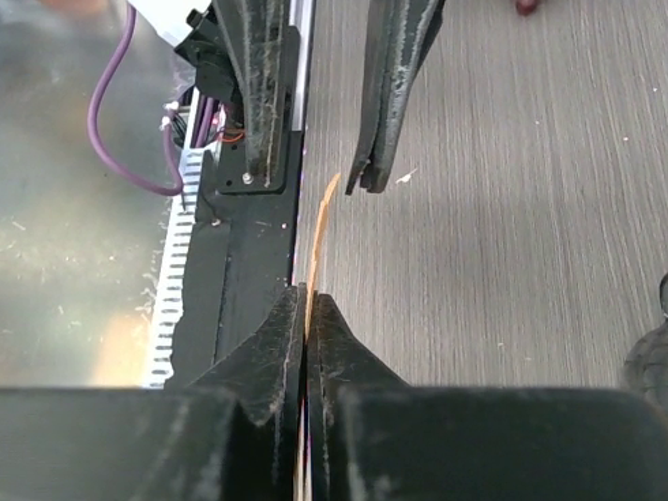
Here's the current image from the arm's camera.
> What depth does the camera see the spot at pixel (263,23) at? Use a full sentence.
The spot at pixel (263,23) appears at a camera distance of 0.130 meters.
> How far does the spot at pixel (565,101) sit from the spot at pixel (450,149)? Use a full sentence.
As the crow flies, the spot at pixel (450,149) to the spot at pixel (565,101) is 0.110 meters.
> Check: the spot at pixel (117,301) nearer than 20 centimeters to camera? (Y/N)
N
